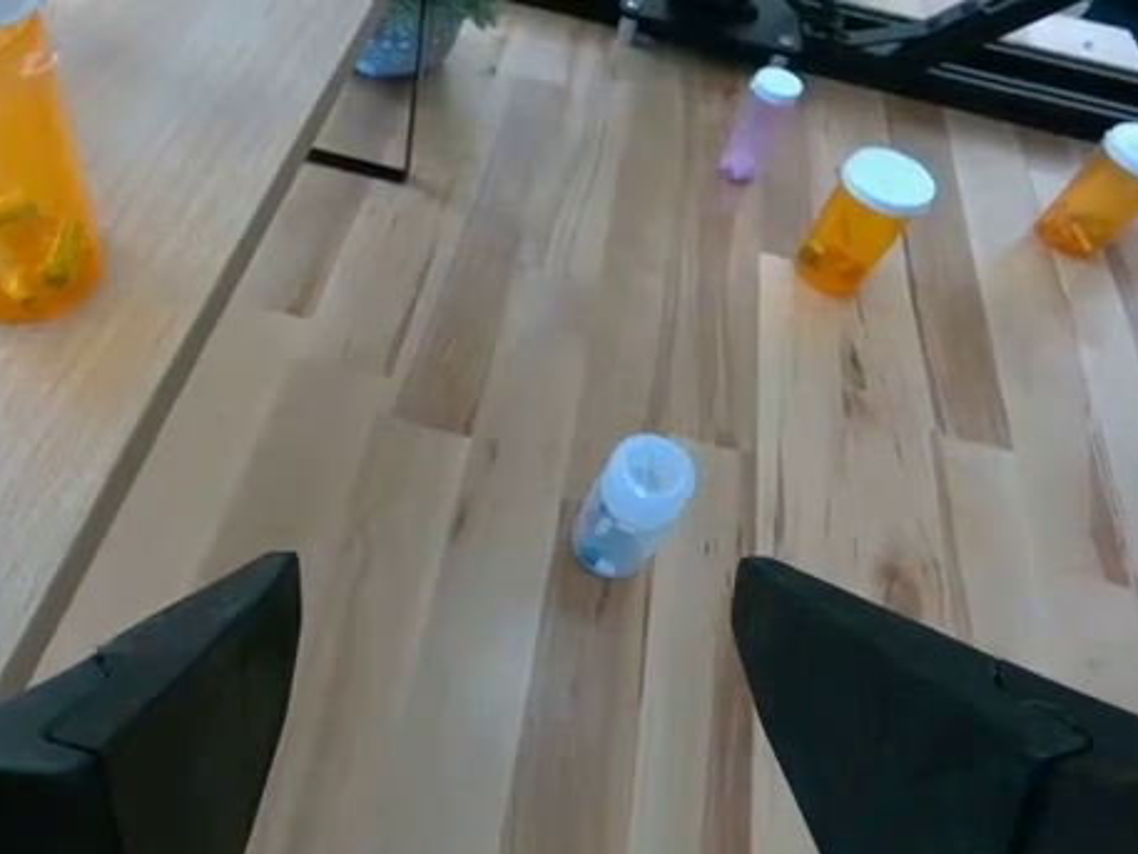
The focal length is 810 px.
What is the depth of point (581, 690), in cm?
31.7
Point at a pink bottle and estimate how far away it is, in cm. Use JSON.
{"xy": [773, 85], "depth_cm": 45.2}
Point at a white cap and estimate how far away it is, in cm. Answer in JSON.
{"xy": [890, 183], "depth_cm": 40.8}
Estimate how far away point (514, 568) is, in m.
0.342
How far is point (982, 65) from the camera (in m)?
0.577
